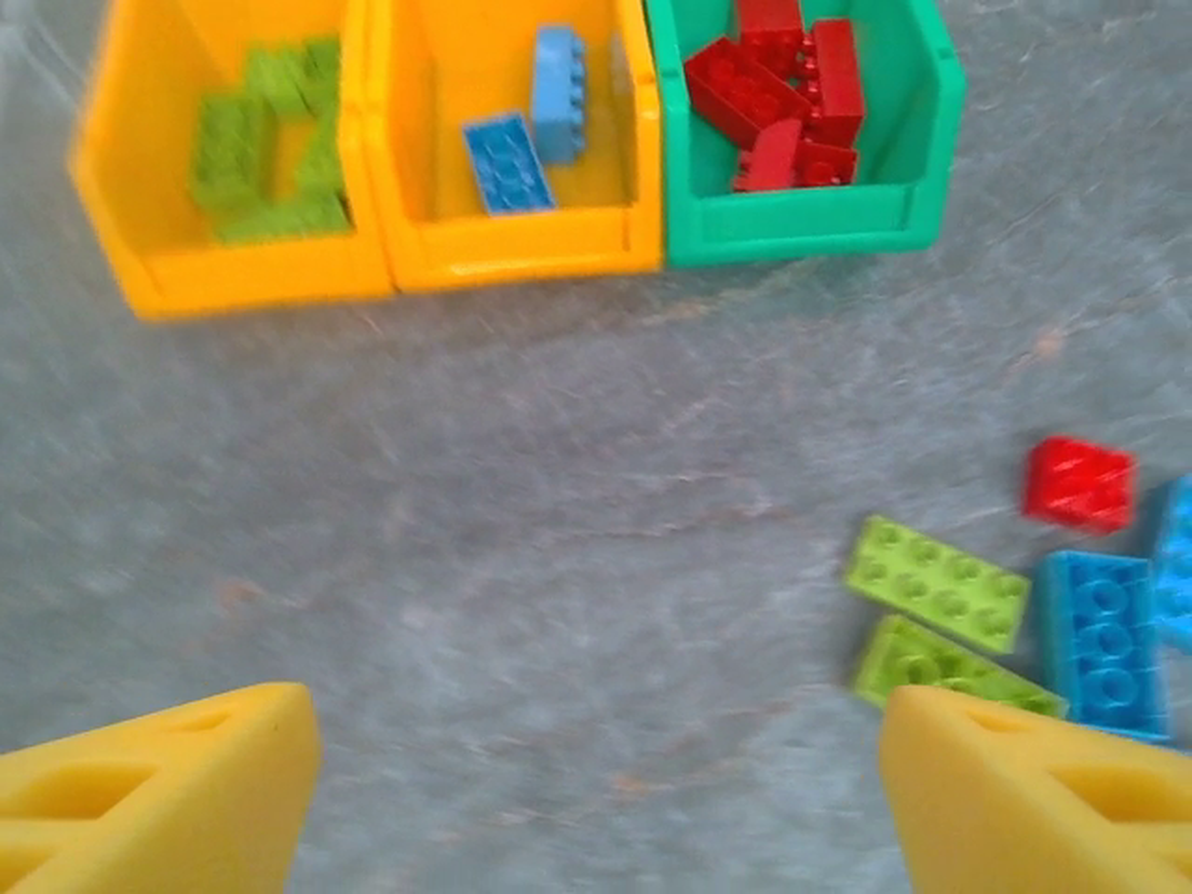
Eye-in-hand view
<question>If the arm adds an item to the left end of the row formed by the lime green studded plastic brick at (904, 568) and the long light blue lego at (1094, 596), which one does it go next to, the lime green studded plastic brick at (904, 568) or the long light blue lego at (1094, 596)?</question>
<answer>The lime green studded plastic brick</answer>
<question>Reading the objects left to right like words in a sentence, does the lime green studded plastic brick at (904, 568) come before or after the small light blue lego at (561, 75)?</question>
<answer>After</answer>
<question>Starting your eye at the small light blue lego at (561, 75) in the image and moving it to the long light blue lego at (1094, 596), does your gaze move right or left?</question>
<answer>Right</answer>
